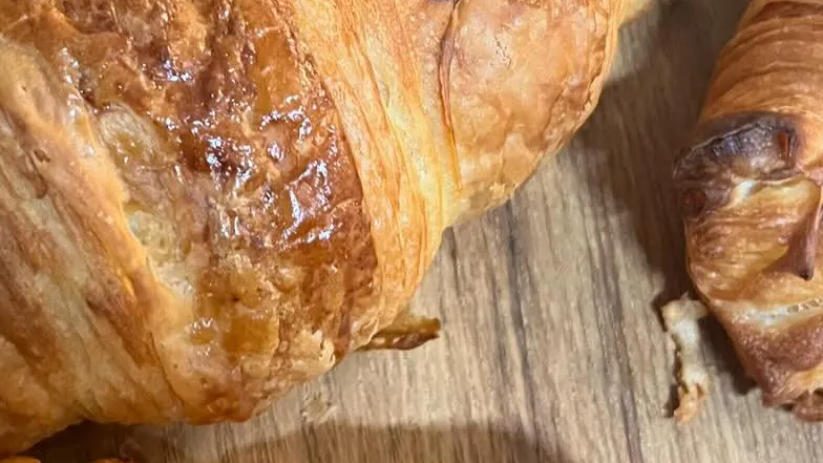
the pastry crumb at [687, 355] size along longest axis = 1.9 cm
